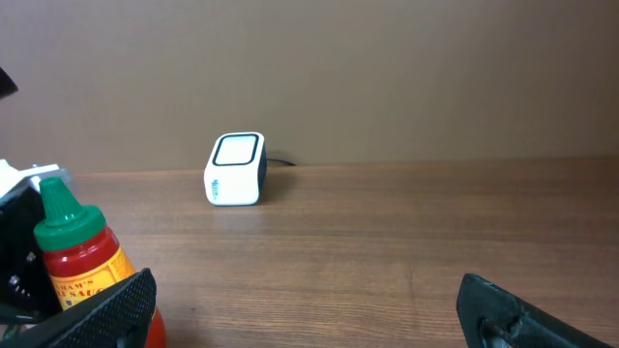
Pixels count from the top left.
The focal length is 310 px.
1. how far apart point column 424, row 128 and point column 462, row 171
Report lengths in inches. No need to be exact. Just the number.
4
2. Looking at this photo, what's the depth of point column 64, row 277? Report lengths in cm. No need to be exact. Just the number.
21
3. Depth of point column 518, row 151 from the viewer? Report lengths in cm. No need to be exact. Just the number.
58
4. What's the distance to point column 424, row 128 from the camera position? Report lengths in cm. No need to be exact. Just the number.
58
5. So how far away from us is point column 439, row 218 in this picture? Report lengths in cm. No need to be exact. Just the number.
44
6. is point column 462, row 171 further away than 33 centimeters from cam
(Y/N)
Y.
